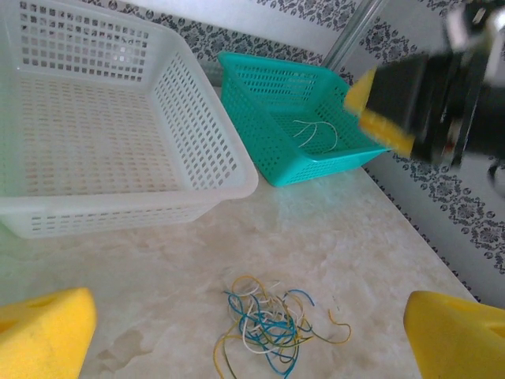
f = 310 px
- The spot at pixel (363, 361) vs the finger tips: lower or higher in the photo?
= lower
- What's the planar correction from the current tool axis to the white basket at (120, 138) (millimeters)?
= left: 179, then down: 49
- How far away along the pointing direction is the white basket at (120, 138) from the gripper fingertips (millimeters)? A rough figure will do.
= 346
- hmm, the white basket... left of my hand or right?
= left
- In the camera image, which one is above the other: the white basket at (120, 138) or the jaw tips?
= the white basket at (120, 138)
